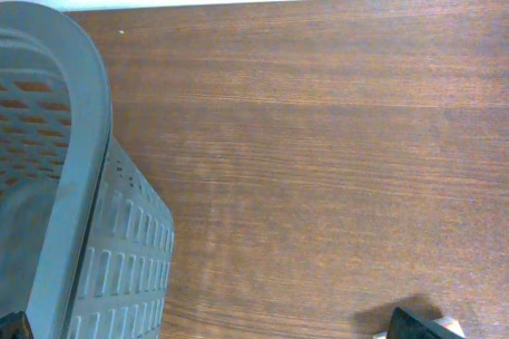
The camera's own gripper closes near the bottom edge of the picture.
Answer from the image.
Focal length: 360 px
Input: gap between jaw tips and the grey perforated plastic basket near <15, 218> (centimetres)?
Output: The grey perforated plastic basket near <15, 218> is 43.5 cm away.
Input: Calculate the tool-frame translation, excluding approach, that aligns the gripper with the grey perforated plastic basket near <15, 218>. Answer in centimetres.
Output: The in-plane displacement from the gripper axis to the grey perforated plastic basket near <15, 218> amounts to 24.9 cm left and 14.5 cm down.
